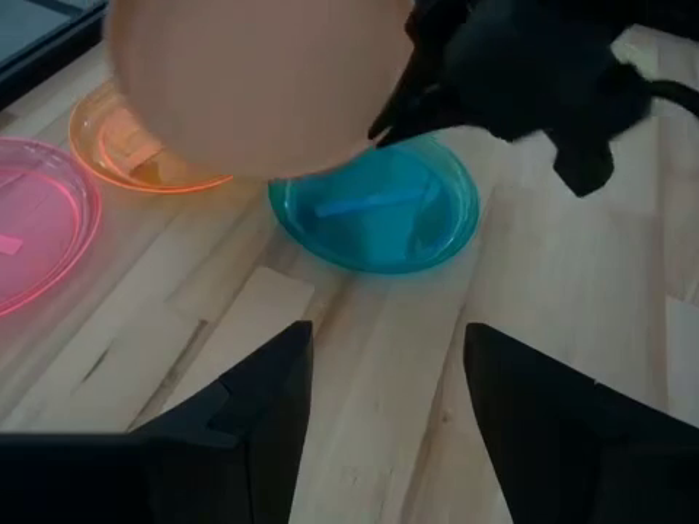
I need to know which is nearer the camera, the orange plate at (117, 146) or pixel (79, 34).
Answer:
The orange plate at (117, 146).
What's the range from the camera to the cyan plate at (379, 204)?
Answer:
Approximately 36.2 cm.
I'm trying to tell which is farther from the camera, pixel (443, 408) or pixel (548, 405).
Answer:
Pixel (443, 408).
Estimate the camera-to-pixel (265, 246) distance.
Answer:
Approximately 32.7 cm.
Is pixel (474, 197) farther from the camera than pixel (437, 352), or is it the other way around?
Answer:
Pixel (474, 197).
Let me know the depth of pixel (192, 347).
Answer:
Approximately 27.8 cm.
